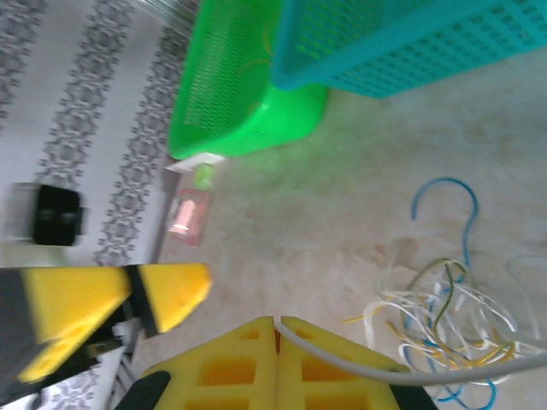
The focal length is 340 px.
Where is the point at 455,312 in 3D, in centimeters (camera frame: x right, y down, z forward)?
(12.4, 7.1, 22.7)

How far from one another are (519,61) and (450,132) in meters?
0.063

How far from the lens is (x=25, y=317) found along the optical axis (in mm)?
144

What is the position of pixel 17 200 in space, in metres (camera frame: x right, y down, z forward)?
(-0.171, -0.006, 0.222)

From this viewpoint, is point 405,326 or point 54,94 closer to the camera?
point 405,326

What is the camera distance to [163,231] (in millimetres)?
736

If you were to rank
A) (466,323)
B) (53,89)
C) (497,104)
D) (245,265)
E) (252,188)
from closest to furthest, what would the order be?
1. (466,323)
2. (497,104)
3. (245,265)
4. (252,188)
5. (53,89)

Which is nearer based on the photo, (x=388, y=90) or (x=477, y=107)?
(x=477, y=107)

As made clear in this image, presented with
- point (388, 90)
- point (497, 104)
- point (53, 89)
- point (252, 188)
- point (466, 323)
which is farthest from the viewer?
point (53, 89)

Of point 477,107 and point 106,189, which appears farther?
point 106,189

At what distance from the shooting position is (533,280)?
199 mm

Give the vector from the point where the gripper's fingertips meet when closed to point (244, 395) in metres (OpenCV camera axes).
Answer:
(-0.006, -0.003, -0.036)

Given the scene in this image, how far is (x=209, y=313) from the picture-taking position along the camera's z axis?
18.46 inches

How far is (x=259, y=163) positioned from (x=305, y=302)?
0.702 feet

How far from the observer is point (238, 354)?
2.79 inches

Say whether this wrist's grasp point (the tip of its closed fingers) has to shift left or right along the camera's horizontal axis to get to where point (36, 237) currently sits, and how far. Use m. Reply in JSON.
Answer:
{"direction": "left", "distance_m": 0.154}

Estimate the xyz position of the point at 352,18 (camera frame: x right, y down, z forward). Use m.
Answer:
(0.078, -0.187, 0.328)

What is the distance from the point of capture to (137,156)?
0.707 meters

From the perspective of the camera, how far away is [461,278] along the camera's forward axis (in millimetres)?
230

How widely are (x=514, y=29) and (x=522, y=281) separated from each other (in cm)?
15.3

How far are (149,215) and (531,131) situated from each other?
2.203ft

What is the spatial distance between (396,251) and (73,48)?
686mm

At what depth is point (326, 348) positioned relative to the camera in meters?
0.073

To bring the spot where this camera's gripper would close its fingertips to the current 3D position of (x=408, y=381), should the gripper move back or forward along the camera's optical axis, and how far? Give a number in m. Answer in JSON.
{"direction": "back", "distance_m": 0.033}

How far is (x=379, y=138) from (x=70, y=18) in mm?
642

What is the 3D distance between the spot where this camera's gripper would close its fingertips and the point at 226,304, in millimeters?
368

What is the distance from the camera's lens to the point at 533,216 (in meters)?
0.207
